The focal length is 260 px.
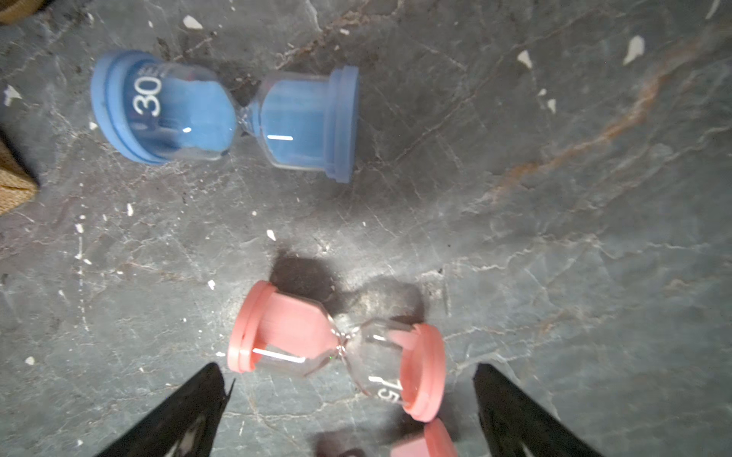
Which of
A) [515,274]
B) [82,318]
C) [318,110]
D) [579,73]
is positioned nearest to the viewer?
[318,110]

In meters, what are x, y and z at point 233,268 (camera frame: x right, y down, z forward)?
(-0.074, 0.023, 0.157)

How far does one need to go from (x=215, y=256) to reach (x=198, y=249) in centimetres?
1.1

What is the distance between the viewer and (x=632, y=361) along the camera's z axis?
0.507 feet

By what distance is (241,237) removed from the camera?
0.15 metres

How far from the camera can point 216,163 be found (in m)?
0.14

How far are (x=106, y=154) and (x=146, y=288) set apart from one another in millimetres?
78

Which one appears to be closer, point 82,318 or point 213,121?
point 213,121

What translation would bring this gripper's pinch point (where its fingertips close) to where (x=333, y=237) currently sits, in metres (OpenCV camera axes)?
(-0.013, -0.046, 0.053)

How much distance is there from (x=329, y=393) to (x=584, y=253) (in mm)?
174

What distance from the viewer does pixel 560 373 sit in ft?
0.52

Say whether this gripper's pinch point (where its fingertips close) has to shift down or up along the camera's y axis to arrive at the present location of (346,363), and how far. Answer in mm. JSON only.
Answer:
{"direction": "down", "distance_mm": 30}

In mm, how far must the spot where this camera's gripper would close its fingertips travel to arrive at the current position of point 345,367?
82

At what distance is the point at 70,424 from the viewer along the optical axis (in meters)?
0.20

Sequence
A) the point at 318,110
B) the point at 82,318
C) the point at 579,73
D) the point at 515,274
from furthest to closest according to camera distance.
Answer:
1. the point at 82,318
2. the point at 515,274
3. the point at 579,73
4. the point at 318,110

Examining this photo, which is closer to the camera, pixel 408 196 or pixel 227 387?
pixel 408 196

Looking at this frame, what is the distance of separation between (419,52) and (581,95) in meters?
0.08

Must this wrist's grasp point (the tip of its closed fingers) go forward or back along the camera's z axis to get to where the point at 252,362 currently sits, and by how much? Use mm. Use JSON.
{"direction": "forward", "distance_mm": 34}

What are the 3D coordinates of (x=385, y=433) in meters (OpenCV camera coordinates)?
(0.022, 0.135, 0.181)

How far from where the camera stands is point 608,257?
0.14m

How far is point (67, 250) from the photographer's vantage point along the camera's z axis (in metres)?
0.16

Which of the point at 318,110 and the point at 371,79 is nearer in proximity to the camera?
the point at 318,110

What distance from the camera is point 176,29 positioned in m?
0.13

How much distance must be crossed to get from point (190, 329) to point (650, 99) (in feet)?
0.92

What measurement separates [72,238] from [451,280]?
0.766 ft

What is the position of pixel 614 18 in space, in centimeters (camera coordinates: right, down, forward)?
(11.6, -8.7, 11.4)

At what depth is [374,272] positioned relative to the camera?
0.499 ft
